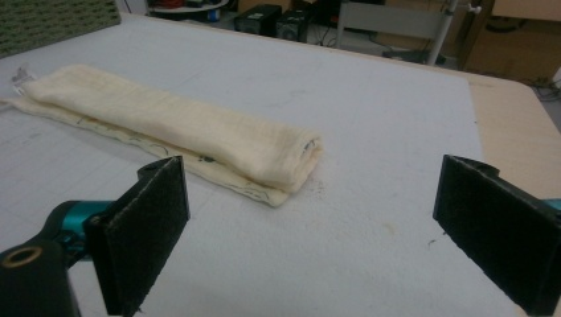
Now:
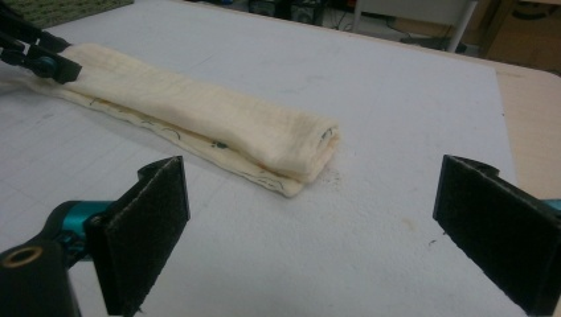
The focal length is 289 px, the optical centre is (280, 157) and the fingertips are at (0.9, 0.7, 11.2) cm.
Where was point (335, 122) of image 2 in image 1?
[317, 133]
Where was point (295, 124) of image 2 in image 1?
[280, 137]
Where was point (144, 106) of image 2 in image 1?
[133, 123]
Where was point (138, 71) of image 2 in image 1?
[126, 90]
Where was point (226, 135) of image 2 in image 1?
[214, 149]
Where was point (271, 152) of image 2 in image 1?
[257, 164]
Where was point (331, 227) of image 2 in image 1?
[315, 234]
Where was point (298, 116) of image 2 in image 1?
[282, 129]
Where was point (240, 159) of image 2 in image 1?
[227, 172]
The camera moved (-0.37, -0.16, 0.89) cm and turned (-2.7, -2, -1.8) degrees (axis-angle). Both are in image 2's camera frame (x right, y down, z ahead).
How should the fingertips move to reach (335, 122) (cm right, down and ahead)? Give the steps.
Same point in image 1: (317, 133)
Lens distortion: small
Without the rotation = (317, 133) rotated by (2.7, 2, 1.8) degrees = (328, 120)
Disparity in x = 328 - 335 = -7 px, too small to triangulate
Depth by eye: about 21.6 cm
Right of the camera = (x - centre x) * depth / focal length = (335 - 280) * 21.6 / 289 = 4.1 cm
Down from the camera = (y - centre y) * depth / focal length = (122 - 157) * 21.6 / 289 = -2.6 cm
Offset = (right, down, depth) - fingertips = (4.1, -2.6, 21.6) - (0.9, 0.7, 11.2) = (3.2, -3.3, 10.4) cm
Between the fingers? no
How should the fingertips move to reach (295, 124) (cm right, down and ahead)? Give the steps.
Same point in image 1: (280, 137)
Lens distortion: small
Without the rotation = (280, 137) rotated by (2.7, 2, 1.8) degrees = (291, 123)
Disparity in x = 291 - 295 = -4 px, too small to triangulate
Depth by eye: about 23.0 cm
Right of the camera = (x - centre x) * depth / focal length = (295 - 280) * 23.0 / 289 = 1.2 cm
Down from the camera = (y - centre y) * depth / focal length = (124 - 157) * 23.0 / 289 = -2.6 cm
Offset = (right, down, depth) - fingertips = (1.2, -2.6, 23.0) - (0.9, 0.7, 11.2) = (0.3, -3.3, 11.8) cm
Between the fingers? no
